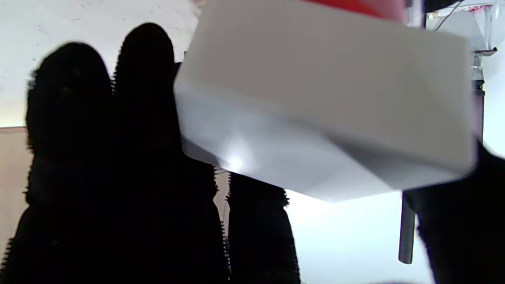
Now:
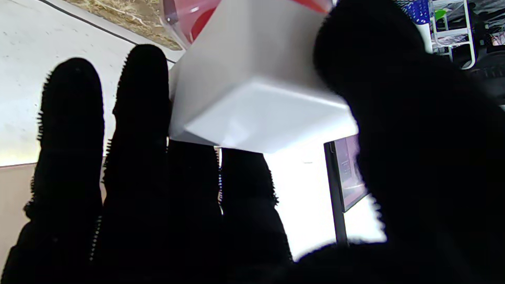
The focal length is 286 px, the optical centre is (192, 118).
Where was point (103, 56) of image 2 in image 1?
[169, 18]
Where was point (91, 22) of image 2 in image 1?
out of view
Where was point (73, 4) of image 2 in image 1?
out of view
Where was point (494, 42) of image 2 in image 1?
out of view
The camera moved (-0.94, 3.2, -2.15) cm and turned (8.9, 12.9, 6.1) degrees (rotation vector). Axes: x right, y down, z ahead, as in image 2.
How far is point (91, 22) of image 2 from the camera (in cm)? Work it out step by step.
Same point in image 1: out of view, so can't triangulate
Depth ≈ 66.3 cm
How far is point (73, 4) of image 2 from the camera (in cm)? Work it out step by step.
Same point in image 1: out of view, so can't triangulate
Depth ≈ 63.3 cm
